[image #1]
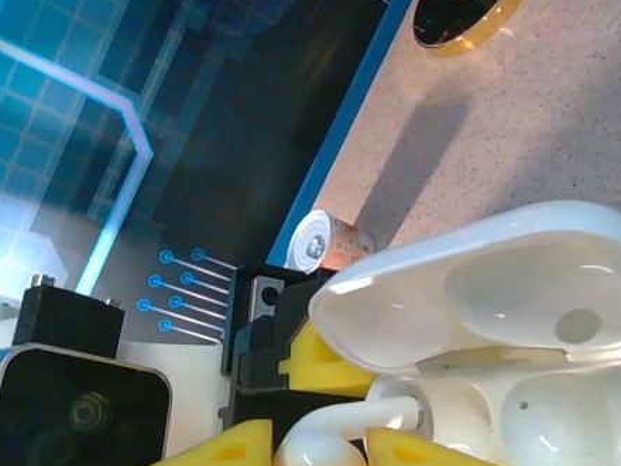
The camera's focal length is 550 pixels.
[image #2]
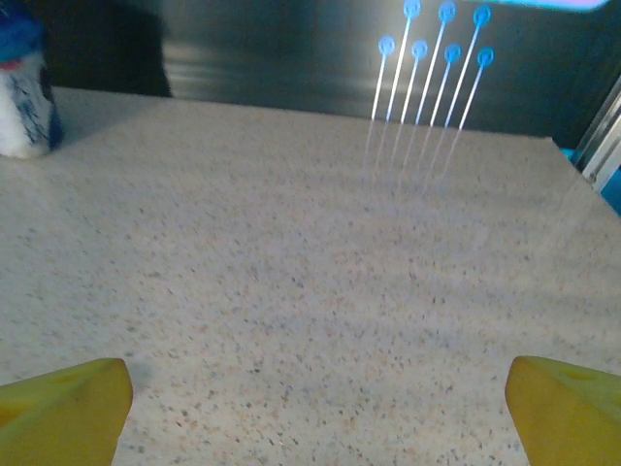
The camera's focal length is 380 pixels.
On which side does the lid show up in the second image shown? left
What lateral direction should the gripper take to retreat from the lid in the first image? left
